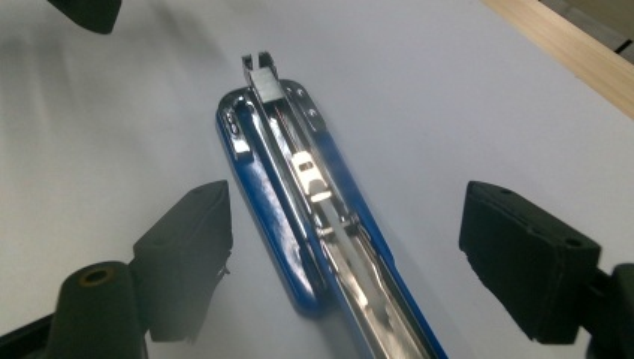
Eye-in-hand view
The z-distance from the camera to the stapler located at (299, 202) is six inches.
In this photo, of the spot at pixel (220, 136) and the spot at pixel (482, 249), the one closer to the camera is the spot at pixel (482, 249).
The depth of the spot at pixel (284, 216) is six inches.
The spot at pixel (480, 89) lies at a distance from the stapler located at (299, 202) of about seven inches.
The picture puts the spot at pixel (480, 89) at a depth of nine inches.
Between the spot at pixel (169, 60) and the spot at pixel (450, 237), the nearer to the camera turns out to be the spot at pixel (450, 237).
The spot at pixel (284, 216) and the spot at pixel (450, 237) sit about three inches from each other.
